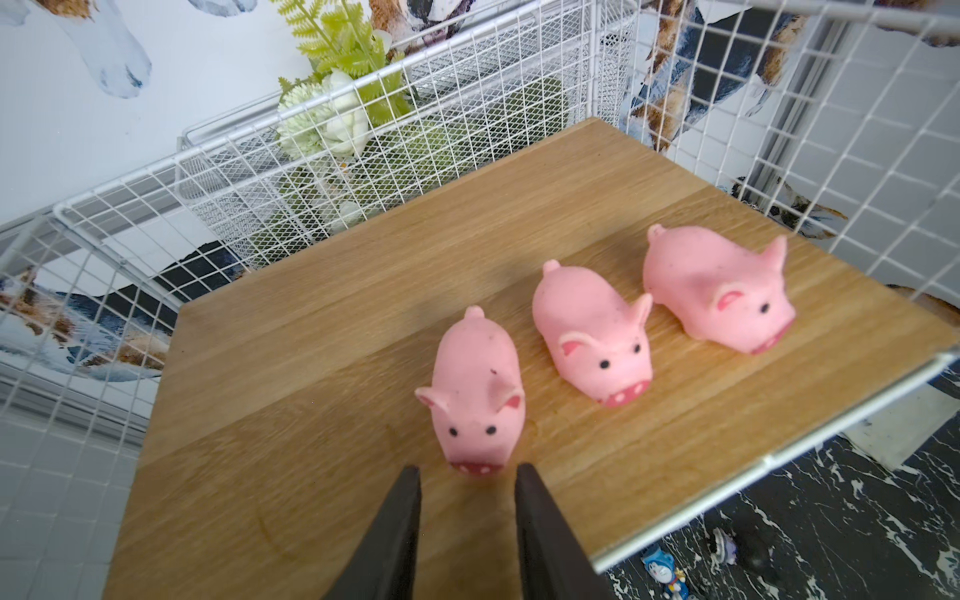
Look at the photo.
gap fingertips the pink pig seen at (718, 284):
9.3 cm
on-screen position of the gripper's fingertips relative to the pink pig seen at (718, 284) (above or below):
below
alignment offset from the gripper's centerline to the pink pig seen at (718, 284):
7.6 cm to the right, 4.4 cm up
